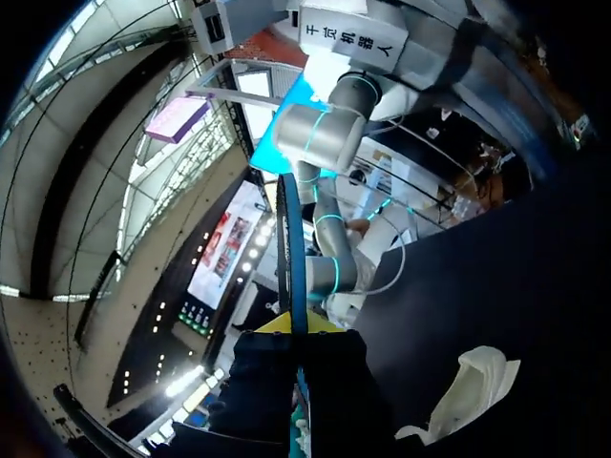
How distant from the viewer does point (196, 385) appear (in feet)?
15.089

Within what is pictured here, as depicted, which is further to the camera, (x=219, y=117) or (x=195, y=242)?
(x=195, y=242)

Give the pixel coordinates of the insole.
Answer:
[291,248]

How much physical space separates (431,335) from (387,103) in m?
0.643

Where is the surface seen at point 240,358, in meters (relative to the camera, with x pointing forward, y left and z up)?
(0.068, 0.026, -0.051)

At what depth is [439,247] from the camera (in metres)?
0.534

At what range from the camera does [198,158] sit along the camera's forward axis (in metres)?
5.121

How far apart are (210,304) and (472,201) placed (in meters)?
7.024

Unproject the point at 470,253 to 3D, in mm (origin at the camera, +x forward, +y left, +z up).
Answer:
(378, -418, -49)

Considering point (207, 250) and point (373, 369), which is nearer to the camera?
point (373, 369)

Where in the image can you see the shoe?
(468,391)

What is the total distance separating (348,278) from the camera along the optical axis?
0.512 meters

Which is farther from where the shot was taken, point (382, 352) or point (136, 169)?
point (136, 169)

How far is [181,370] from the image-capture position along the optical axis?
4.793 metres

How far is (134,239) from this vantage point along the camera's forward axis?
14.749ft

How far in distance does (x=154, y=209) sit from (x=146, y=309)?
309.7 centimetres

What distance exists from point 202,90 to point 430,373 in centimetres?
297.2

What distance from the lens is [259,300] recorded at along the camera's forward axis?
636.9 cm

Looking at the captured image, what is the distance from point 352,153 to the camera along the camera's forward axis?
1.200 feet
